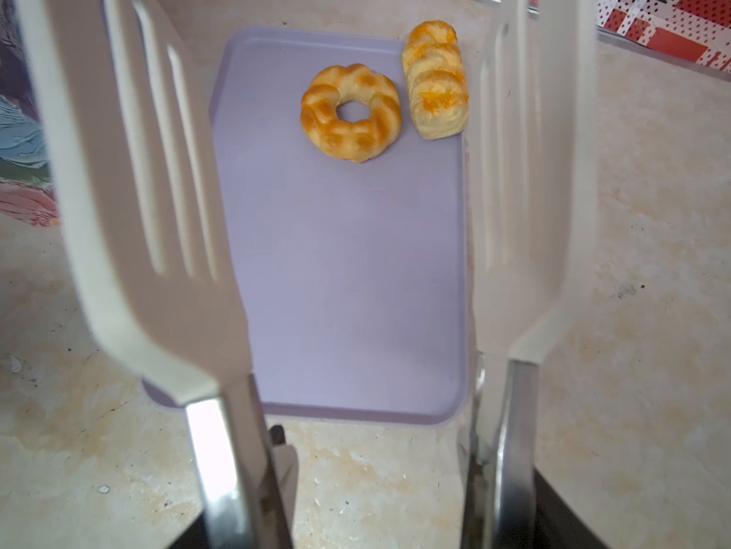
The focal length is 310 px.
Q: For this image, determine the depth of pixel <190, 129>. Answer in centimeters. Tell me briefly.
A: Somewhere near 6.7 centimetres.
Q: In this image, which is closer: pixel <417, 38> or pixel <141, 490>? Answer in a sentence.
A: Pixel <141, 490> is closer to the camera.
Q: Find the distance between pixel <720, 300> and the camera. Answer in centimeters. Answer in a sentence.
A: The camera is 28.3 centimetres from pixel <720, 300>.
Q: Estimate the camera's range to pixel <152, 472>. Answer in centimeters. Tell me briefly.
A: Around 24.8 centimetres.
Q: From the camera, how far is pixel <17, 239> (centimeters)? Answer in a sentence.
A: I'd estimate 29.8 centimetres.
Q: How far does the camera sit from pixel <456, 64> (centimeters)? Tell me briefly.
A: 29.3 centimetres from the camera.
